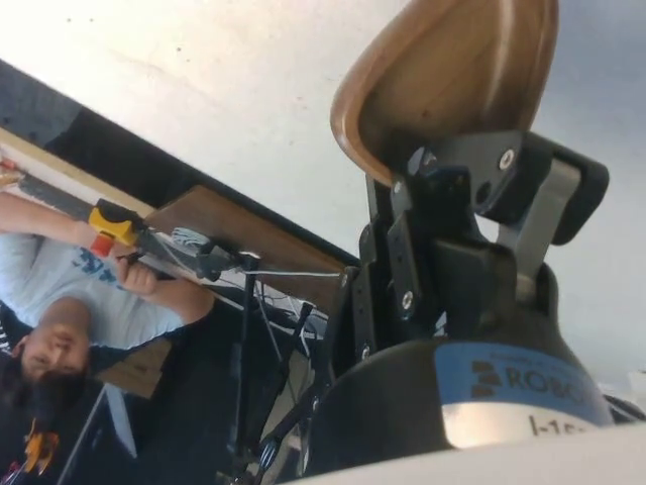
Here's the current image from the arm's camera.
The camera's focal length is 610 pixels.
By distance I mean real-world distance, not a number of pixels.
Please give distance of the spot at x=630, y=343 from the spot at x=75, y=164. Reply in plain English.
In the real scene, the spot at x=630, y=343 and the spot at x=75, y=164 are separated by 4.6 ft, point to point.
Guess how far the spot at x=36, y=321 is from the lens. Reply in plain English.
The z-distance from the camera to the spot at x=36, y=321 is 5.6 ft.
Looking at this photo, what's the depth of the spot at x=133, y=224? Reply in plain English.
Looking through the camera, the spot at x=133, y=224 is about 4.0 ft away.
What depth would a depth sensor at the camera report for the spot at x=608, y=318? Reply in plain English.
From the lens, the spot at x=608, y=318 is about 2.0 ft away.
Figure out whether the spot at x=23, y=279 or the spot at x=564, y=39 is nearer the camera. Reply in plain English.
The spot at x=564, y=39 and the spot at x=23, y=279 differ in depth, and the closer of them is the spot at x=564, y=39.
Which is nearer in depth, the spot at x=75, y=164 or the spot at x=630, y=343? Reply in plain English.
Comparing the spot at x=75, y=164 and the spot at x=630, y=343, the smaller distance from the camera belongs to the spot at x=630, y=343.
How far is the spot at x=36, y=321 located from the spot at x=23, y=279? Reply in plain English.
The real-world distance between the spot at x=36, y=321 and the spot at x=23, y=279 is approximately 0.4 ft.
